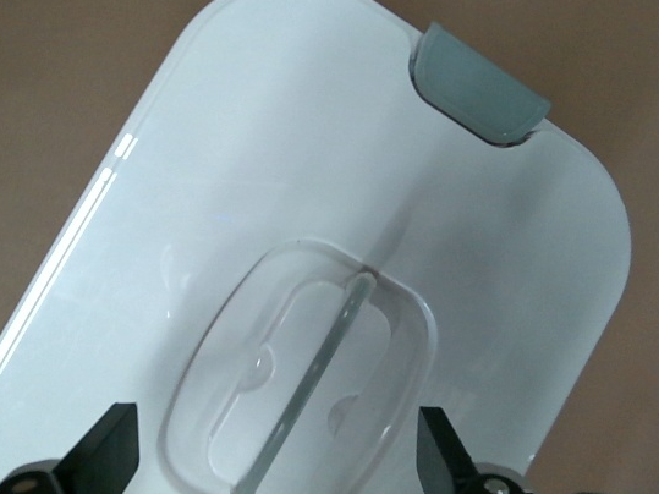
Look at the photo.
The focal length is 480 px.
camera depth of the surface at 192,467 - 0.208 m
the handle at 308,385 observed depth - 0.215 m
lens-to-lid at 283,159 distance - 0.206 m
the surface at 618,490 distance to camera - 0.389 m
